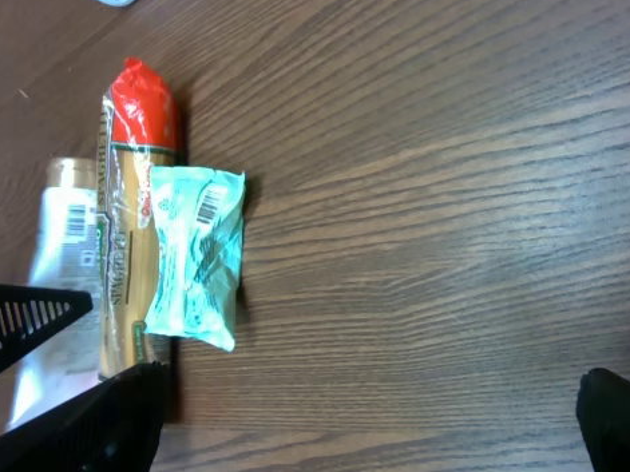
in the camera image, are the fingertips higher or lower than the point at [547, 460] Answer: higher
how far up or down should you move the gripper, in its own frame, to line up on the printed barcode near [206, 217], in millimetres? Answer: down by 44 millimetres
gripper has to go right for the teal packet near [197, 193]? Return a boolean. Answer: false
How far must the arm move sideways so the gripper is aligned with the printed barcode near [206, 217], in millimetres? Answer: left by 115 millimetres
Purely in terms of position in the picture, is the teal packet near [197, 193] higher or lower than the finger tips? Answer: higher
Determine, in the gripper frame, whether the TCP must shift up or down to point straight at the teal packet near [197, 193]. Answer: down
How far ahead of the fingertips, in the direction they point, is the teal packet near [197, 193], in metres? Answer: 0.211 metres
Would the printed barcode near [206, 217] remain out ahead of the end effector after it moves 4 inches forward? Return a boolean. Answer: true
